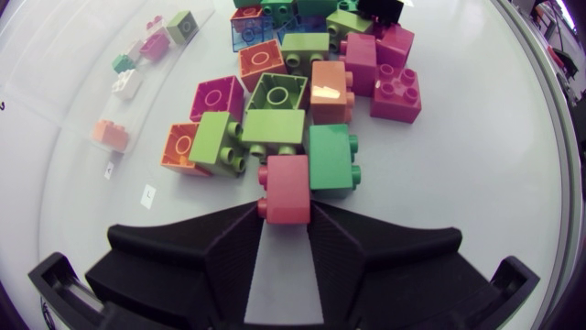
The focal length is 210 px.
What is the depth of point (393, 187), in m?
0.110
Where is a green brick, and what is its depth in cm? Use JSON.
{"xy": [334, 175], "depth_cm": 9.0}
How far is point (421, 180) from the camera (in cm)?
10.7
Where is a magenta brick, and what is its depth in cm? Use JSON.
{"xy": [396, 104], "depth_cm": 11.0}
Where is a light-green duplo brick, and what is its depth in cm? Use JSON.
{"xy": [306, 46], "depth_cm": 12.3}
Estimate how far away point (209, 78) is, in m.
0.176
